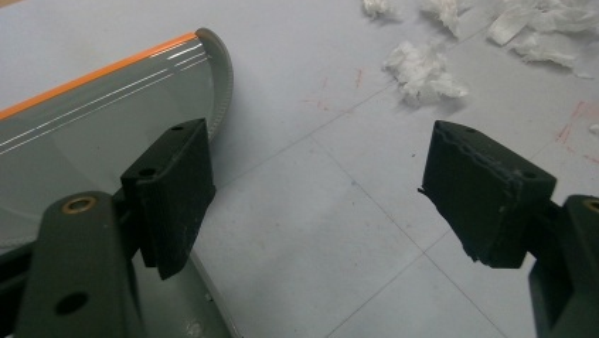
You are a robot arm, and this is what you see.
Which has more distance from the camera: the point at (584, 24) or the point at (356, 152)? Return JSON. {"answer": "point at (584, 24)"}
Estimate the real-world distance between the point at (584, 24) and the point at (356, 152). Measure in cm. Return JSON. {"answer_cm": 20.9}
Distance of the point at (122, 51) relative to the point at (540, 218)? Measure in cm. Return JSON. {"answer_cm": 28.2}
depth from camera for the point at (223, 89)
Measure in cm. Return JSON. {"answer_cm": 20.6}
How far is the point at (540, 218) from where the picture was taken? Measure in cm. Return JSON. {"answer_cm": 7.2}
